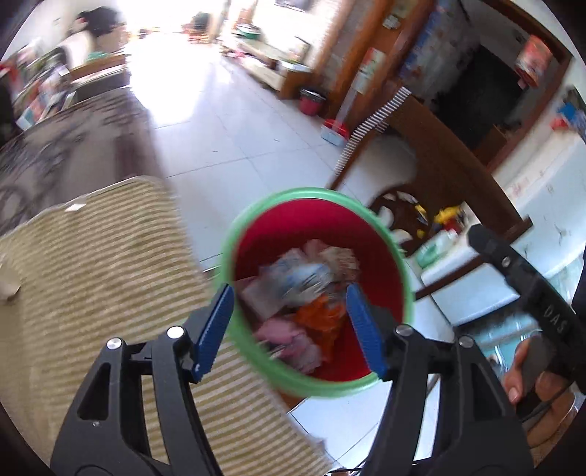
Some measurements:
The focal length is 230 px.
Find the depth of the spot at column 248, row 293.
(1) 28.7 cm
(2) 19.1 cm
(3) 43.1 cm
1
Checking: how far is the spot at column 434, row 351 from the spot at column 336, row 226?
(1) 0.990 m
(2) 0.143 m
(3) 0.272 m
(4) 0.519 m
3
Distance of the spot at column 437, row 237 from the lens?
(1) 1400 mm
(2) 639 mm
1
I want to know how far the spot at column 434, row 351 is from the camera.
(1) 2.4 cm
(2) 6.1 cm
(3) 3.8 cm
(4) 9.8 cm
2
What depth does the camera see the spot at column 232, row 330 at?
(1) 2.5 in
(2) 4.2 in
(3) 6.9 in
3
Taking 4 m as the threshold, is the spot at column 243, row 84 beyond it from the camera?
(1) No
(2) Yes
1
